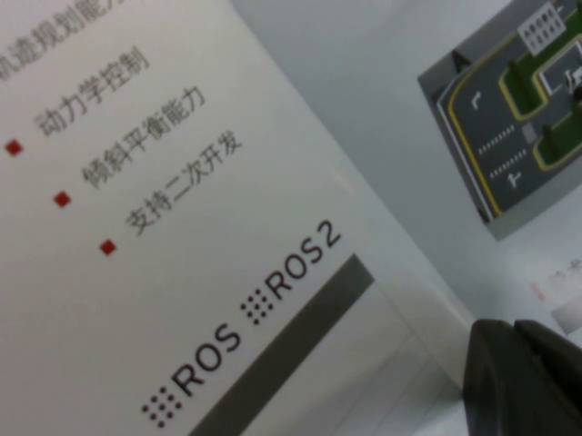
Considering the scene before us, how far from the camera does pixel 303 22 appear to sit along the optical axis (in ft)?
0.363

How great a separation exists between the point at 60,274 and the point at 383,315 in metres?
0.062

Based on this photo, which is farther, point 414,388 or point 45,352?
point 414,388

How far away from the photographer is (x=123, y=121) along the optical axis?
9.4 cm

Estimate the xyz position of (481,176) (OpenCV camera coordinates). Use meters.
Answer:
(0.045, -0.011, 0.129)

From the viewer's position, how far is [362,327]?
11.1cm

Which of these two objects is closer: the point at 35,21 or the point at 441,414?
the point at 35,21

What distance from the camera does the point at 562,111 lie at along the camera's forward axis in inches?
5.14

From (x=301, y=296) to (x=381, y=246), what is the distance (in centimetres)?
2.1

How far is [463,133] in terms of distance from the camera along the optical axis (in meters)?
0.126

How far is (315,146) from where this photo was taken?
0.360 ft

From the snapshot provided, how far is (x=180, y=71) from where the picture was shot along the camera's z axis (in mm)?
99

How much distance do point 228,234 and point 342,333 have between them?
31 mm

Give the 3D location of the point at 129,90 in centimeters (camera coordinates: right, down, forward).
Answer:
(-2.7, -2.3, 9.4)

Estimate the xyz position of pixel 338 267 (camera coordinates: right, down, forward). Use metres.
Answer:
(0.010, 0.009, 0.110)

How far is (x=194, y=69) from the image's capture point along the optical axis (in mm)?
100

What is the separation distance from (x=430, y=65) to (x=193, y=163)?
0.198 ft

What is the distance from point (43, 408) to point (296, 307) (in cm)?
4.6

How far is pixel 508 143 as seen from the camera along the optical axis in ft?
0.427

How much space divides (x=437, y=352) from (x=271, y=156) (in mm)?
56

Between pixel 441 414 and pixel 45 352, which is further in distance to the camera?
pixel 441 414
